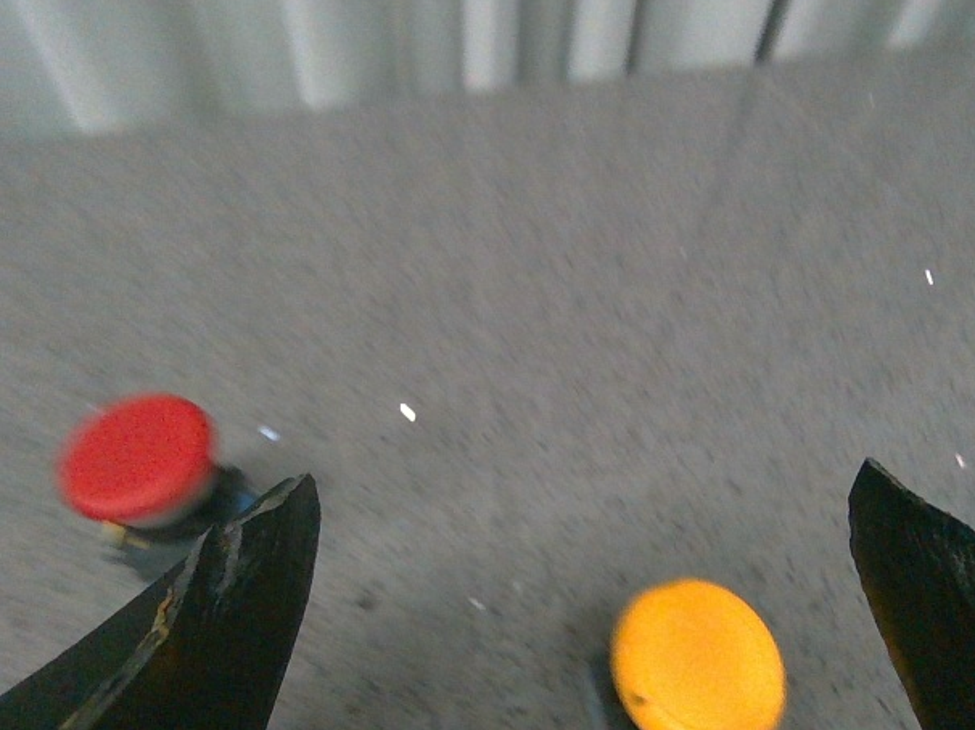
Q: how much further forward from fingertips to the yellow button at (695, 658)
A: I'd say 0.3 in.
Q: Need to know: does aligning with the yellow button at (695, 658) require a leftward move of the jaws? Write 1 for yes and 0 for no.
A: 0
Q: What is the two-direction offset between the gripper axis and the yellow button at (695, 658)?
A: Move the gripper 1.2 in to the right and 2.1 in down.
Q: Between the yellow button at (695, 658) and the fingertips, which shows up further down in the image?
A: The yellow button at (695, 658) is further down in the image.
